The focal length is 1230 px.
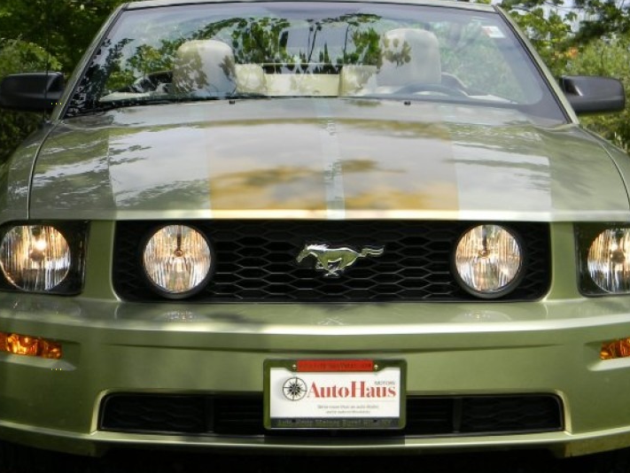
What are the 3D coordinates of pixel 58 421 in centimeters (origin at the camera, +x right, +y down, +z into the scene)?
(-64, 46, 309)

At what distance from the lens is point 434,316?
2.96 metres

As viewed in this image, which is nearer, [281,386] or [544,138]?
[281,386]

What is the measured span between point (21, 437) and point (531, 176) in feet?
4.84

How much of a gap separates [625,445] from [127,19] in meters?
2.47

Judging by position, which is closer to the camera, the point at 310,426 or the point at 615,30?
the point at 310,426

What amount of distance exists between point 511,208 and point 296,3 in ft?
6.07

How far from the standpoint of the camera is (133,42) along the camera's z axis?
443cm

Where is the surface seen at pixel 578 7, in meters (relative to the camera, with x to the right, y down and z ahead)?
(3.17, -2.76, 14.91)

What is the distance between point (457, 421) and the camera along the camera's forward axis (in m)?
3.06

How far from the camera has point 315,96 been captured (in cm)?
398

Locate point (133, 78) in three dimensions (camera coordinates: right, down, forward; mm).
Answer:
(-618, -538, 4220)

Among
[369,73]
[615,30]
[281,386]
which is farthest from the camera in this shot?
[615,30]

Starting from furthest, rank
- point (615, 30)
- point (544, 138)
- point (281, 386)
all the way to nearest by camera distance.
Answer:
point (615, 30), point (544, 138), point (281, 386)

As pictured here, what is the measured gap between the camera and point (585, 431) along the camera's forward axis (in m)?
3.11

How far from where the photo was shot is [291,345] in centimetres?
289

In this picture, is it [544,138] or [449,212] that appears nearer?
[449,212]

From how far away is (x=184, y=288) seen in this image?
3.03 metres

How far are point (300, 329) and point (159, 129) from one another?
91cm

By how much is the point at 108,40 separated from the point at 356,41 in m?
0.90

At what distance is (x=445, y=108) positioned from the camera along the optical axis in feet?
12.9

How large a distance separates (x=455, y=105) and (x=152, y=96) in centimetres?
99

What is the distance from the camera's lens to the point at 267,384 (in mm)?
2929
